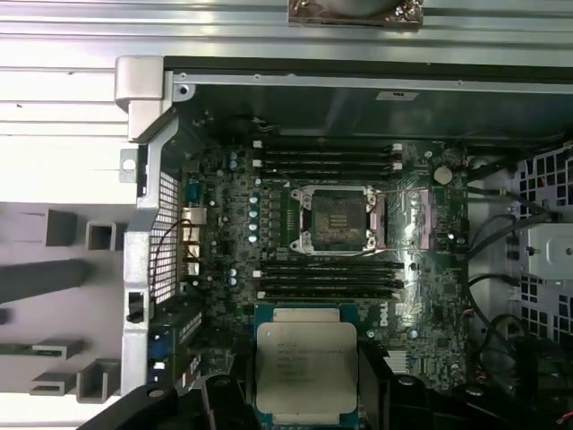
1. Give me the direct distance from the open metal-framed socket at column 337, row 219 to the cpu at column 306, row 365.
1) 250 mm
2) 118 mm
1)
2. What distance separates the cpu at column 306, row 365 from the camera?
1) 145 mm
2) 77 mm
1)
3. What distance is the open metal-framed socket at column 337, row 219 from the camera at?
1) 89 mm
2) 185 mm
3) 43 mm
4) 384 mm
4)
